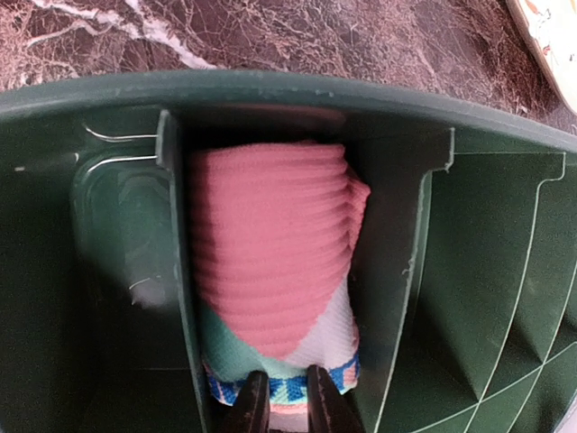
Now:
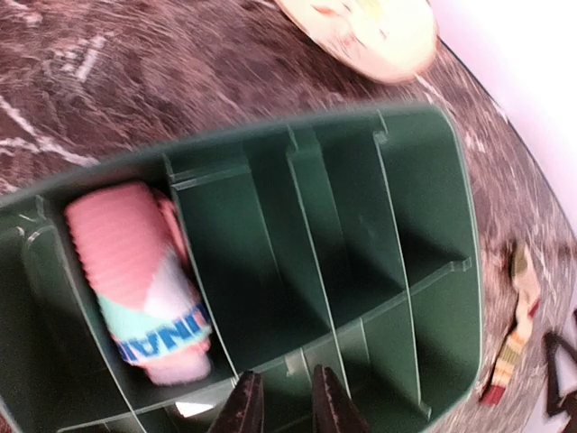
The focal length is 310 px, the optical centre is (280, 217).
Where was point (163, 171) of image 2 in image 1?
[388, 139]
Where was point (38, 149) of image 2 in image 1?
[139, 34]
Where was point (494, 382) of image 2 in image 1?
out of view
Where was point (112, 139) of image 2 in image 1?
[264, 54]
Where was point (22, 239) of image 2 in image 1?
[75, 165]
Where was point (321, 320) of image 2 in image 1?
[468, 383]
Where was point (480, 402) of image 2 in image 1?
out of view
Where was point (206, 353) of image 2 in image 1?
hidden
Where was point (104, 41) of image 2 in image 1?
out of view
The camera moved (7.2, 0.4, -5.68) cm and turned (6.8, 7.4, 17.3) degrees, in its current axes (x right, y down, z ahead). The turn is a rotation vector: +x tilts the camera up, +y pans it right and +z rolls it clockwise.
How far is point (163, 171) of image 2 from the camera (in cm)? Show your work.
Same point in image 1: (388, 139)
Lens distortion: too large to triangulate
Depth by eye ~ 14.6 cm
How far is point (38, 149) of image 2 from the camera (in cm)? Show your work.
Same point in image 1: (139, 34)
Lens distortion: too large to triangulate
Depth by eye ~ 16.2 cm
